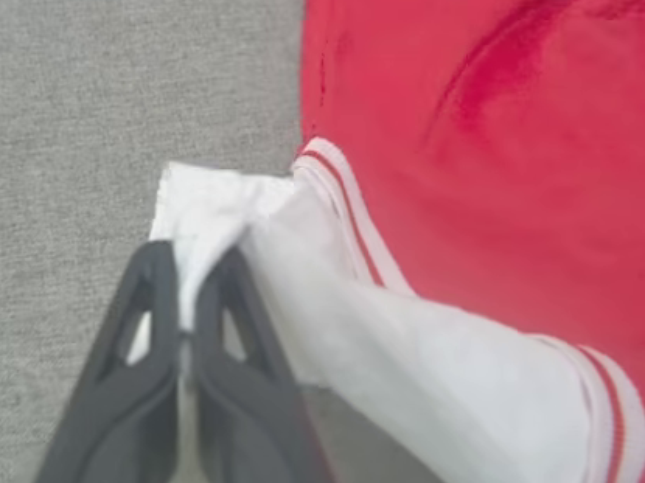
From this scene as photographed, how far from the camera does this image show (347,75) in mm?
252

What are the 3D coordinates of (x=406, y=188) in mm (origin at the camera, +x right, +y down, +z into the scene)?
(24, -16, 229)

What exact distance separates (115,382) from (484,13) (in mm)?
226

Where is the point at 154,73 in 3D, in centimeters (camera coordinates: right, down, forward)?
(-5.5, -5.5, 24.2)

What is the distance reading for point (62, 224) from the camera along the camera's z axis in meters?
0.209

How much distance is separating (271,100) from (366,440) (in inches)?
4.36

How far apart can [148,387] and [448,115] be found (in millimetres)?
187

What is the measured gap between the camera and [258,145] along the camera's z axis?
0.770 feet

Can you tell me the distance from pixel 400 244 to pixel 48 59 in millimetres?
129

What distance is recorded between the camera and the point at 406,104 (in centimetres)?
24.6

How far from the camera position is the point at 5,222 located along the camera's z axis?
20.6cm

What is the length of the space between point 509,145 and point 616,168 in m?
0.034

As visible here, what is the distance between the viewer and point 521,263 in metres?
0.226

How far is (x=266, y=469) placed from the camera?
0.070 metres

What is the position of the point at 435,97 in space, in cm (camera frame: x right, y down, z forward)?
(3.5, -4.6, 24.6)

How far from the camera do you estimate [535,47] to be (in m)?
0.269

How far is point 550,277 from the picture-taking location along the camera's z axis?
226mm
